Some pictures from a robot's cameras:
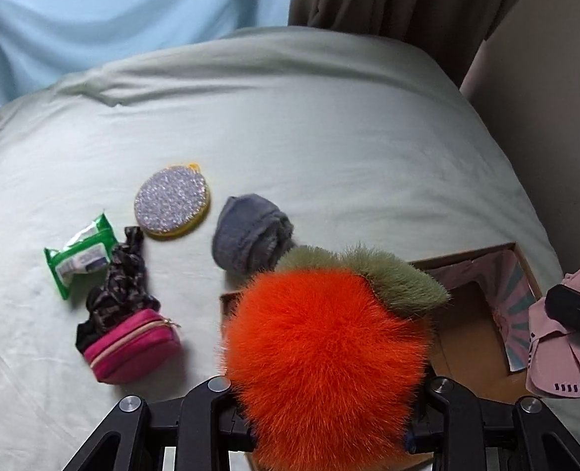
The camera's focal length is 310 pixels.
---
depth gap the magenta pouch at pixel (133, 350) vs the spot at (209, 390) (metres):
0.18
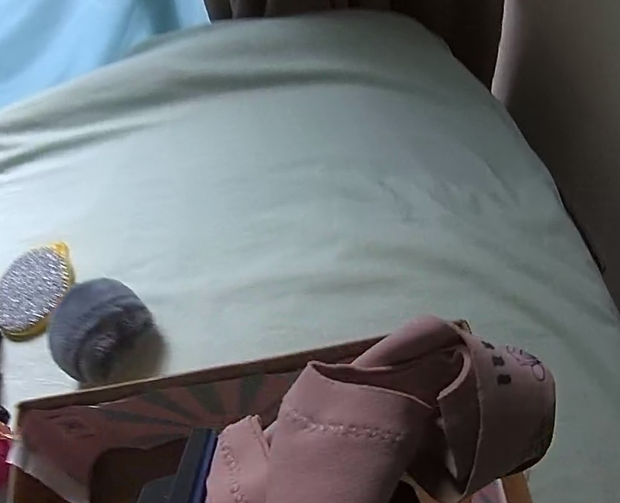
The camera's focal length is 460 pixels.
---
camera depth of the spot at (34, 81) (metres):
0.86
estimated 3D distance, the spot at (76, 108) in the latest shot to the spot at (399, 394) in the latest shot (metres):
0.67
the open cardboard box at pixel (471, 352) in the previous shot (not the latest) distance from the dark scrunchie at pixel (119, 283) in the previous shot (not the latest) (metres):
0.42
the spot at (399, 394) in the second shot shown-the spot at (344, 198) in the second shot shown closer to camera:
spot at (399, 394) in the second shot shown
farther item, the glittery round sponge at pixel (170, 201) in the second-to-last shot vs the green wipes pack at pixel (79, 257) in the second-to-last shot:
glittery round sponge
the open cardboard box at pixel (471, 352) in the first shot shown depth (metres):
0.29
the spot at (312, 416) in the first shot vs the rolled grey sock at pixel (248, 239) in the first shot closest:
spot at (312, 416) in the first shot
